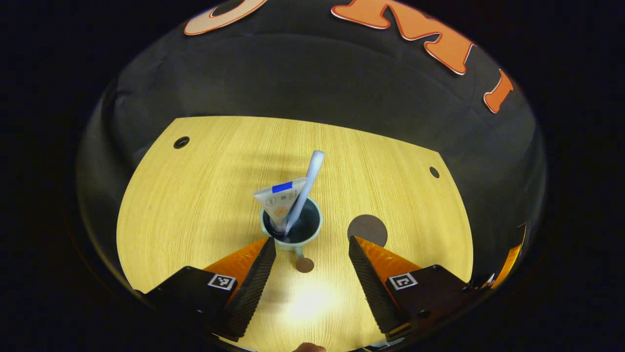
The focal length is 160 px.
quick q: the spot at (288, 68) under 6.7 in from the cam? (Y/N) N
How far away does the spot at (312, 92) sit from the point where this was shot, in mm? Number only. 350
